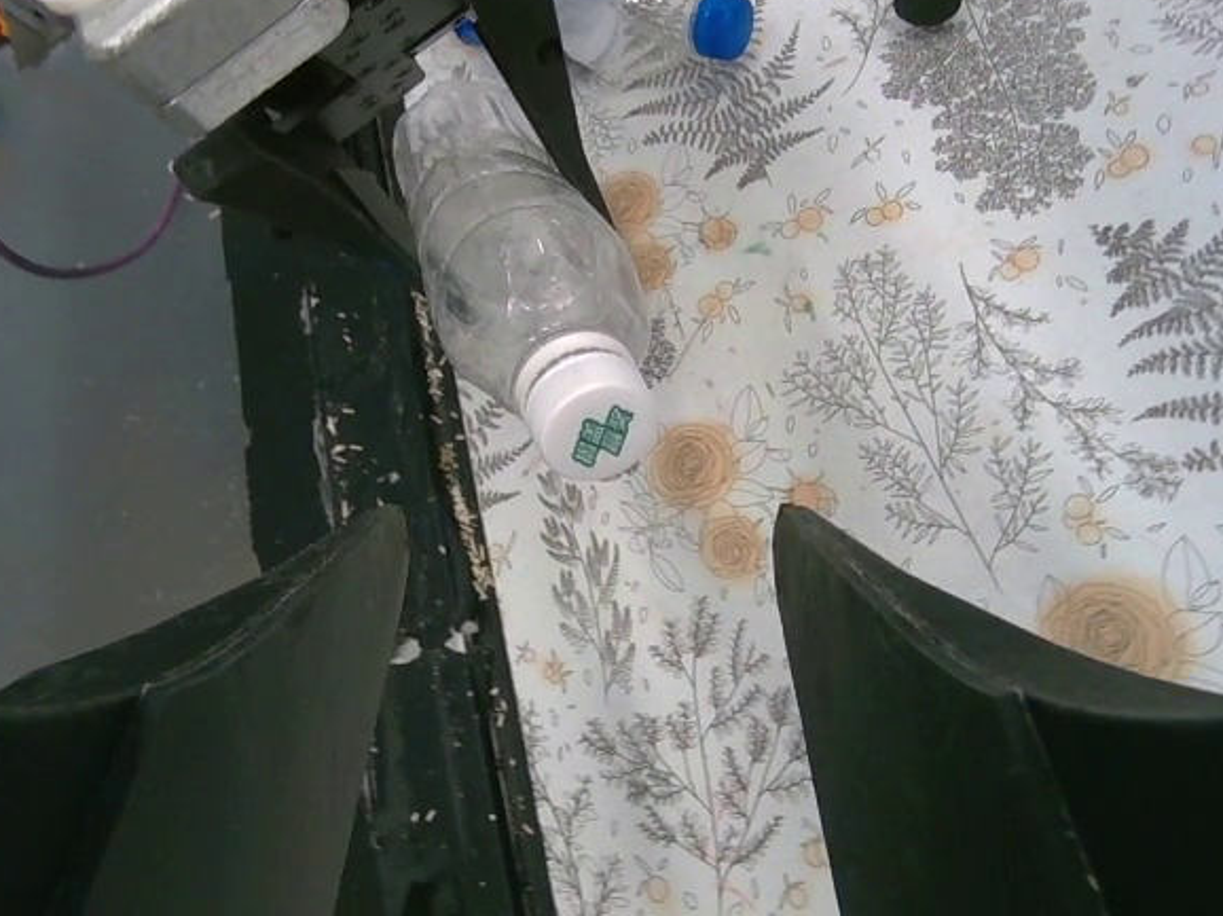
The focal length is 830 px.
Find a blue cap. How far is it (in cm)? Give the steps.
Location: (720, 26)
Endpoints: (692, 20), (751, 30)
Size in pixels = sqrt((751 - 692)**2 + (30 - 20)**2) = 60 px
True size ~ 2.9 cm
Distance = focal length * true size / size in pixels = 830 * 2.9 / 60 = 40.1 cm
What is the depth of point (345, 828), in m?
0.12
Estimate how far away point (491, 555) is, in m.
0.40
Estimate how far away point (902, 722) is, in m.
0.09
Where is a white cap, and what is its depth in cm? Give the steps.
Location: (585, 398)
Endpoints: (555, 342), (620, 472)
Size in pixels = sqrt((620 - 555)**2 + (472 - 342)**2) = 145 px
True size ~ 3.4 cm
Distance = focal length * true size / size in pixels = 830 * 3.4 / 145 = 19.5 cm
